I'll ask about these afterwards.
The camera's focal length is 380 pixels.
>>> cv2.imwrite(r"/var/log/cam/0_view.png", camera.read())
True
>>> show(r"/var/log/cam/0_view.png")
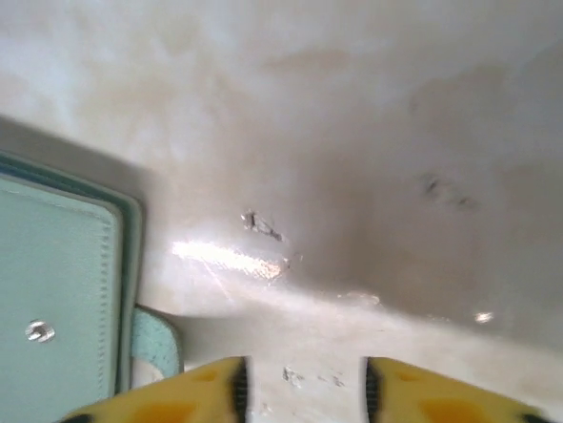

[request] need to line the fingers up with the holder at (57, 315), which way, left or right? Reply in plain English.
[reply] To center on the holder at (57, 315), the arm must translate left.
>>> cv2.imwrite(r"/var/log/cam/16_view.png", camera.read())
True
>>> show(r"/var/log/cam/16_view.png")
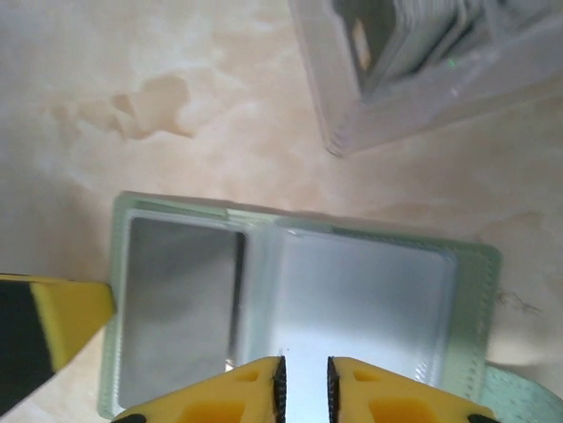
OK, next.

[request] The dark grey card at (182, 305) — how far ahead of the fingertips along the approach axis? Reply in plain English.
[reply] The axial distance from the jaws to the dark grey card at (182, 305) is 6.5 centimetres.
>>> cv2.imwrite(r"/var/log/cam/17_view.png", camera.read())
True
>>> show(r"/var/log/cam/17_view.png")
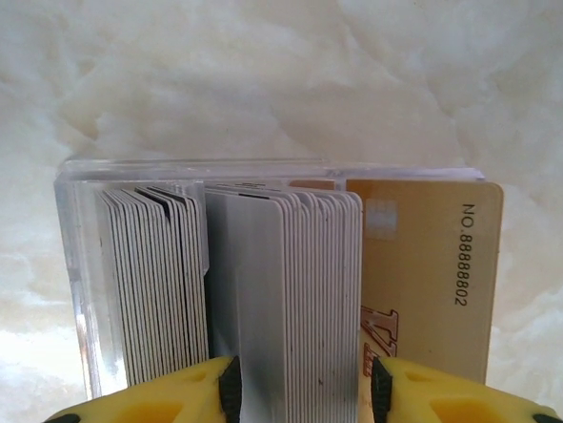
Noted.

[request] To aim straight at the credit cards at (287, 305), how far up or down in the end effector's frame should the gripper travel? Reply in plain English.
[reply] Looking through the wrist camera, the vertical separation between the gripper's forward line and the credit cards at (287, 305) is 2.3 centimetres up.
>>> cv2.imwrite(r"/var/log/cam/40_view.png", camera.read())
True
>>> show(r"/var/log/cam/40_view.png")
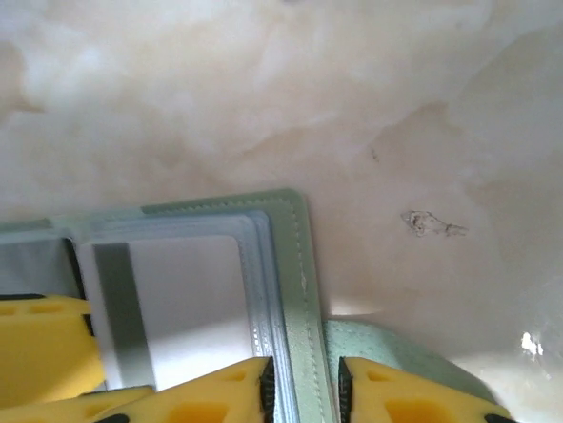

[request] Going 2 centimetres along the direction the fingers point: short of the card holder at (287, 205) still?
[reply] yes
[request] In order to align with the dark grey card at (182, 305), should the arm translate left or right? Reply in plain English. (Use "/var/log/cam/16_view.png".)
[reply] Compared with the jaws, the dark grey card at (182, 305) is off to the left.
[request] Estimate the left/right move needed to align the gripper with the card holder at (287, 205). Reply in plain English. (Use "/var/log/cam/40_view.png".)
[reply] The TCP must translate sideways to align with the card holder at (287, 205), by 0.6 centimetres left.
